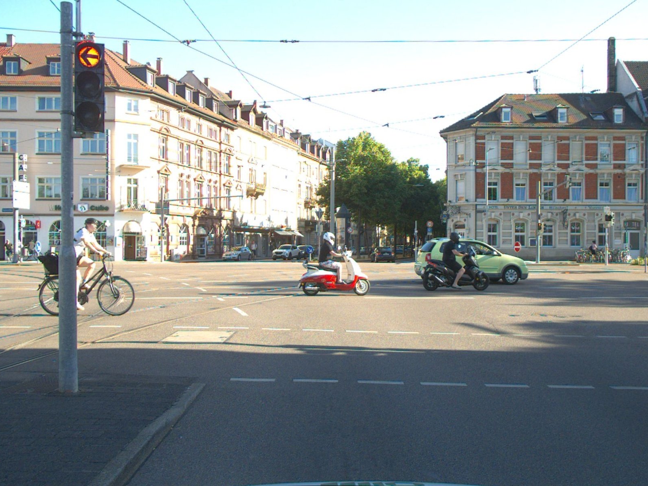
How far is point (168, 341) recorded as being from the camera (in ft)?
30.4

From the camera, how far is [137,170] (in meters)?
58.4

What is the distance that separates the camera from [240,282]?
2234 centimetres

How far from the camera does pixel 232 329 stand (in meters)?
10.5

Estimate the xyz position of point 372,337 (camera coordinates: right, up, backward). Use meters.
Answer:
(0.75, -1.39, -10.07)

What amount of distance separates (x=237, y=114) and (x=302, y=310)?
67118mm

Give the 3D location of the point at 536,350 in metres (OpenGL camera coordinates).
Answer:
(2.97, -1.43, -9.10)

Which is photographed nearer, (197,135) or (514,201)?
(514,201)

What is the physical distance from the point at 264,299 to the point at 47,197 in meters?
48.1

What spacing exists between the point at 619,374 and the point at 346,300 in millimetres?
8649

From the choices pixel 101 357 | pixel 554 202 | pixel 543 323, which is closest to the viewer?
pixel 101 357

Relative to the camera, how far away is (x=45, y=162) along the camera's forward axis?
57555 mm

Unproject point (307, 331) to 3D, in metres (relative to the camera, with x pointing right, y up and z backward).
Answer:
(-0.27, -1.36, -10.47)

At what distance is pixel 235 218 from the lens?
7632 cm

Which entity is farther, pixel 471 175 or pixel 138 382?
pixel 471 175

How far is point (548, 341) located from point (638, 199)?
177 feet

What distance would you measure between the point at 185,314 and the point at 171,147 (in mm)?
52932

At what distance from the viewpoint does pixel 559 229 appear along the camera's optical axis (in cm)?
5758

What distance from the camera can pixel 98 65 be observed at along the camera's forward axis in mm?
6205

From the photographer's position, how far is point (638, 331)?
1118 cm

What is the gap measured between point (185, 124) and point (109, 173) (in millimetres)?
11611

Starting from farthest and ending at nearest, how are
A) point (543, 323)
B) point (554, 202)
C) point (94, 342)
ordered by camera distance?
point (554, 202)
point (543, 323)
point (94, 342)

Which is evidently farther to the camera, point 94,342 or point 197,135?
point 197,135
